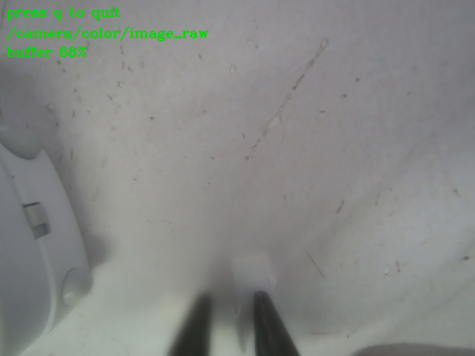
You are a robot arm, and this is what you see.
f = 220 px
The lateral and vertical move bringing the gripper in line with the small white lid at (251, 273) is 1 cm to the right and 1 cm up.
